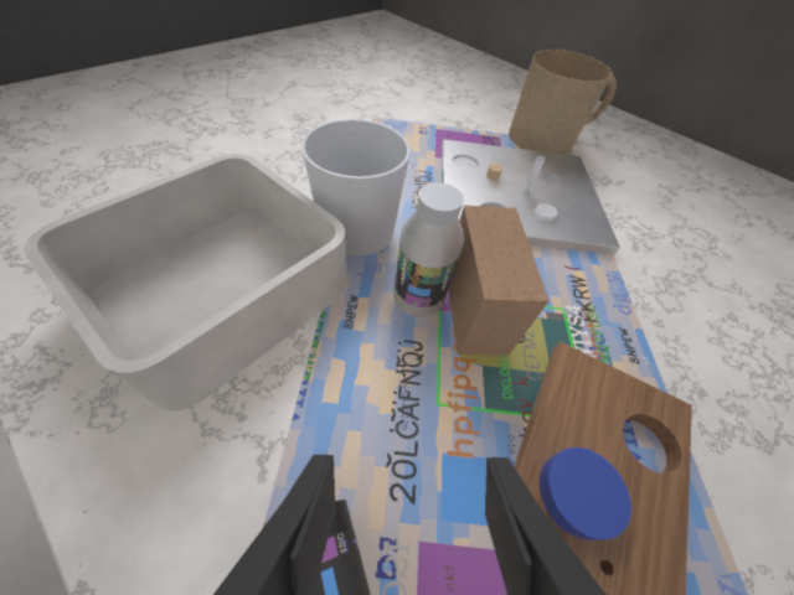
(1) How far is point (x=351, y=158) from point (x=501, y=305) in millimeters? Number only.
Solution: 215
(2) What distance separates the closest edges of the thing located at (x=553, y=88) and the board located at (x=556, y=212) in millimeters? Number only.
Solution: 8
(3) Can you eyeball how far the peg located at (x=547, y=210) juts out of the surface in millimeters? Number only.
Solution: 6
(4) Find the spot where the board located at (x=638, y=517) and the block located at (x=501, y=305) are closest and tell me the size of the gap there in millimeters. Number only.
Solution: 31
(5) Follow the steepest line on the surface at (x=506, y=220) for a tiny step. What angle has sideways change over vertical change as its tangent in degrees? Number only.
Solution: 90
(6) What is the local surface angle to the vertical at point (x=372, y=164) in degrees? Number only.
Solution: 4
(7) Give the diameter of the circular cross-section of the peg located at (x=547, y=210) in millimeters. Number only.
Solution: 23
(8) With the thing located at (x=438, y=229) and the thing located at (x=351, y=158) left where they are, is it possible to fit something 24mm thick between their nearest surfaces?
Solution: Yep.
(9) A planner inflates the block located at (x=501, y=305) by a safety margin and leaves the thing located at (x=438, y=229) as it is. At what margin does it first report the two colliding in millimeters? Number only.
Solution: 5
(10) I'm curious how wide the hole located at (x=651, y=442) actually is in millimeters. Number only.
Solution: 39
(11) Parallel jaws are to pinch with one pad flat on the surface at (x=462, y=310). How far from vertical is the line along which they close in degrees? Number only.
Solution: 90
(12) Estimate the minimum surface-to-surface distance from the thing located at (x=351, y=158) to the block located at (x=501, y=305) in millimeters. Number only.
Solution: 58
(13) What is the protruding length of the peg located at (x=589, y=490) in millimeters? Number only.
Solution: 14
